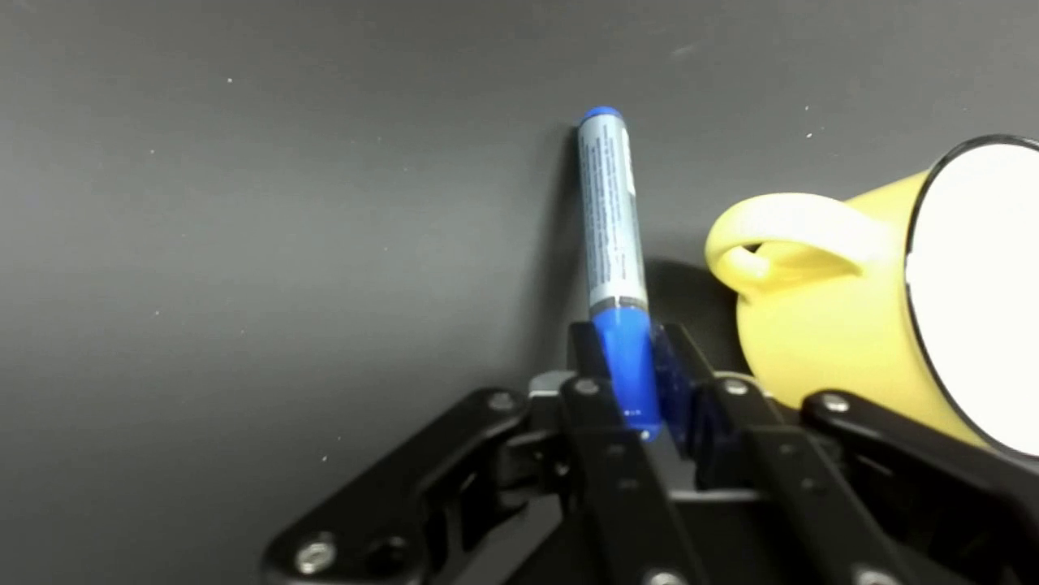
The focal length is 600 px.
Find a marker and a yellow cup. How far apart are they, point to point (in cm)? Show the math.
Marker: at (618, 299), depth ≈ 17.8 cm
Yellow cup: at (885, 283), depth ≈ 17.7 cm
Difference in the image plane ≈ 7.9 cm
Depth difference = 17.8 - 17.7 = 0.1 cm
Straight-line distance = sqrt(difference in the image plane^2 + depth difference^2) = sqrt(7.9^2 + 0.1^2) = 7.9 cm
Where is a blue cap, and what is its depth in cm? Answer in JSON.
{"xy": [604, 110], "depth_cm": 22.4}
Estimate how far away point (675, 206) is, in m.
0.24
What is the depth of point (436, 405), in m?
0.21
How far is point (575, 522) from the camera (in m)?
0.09
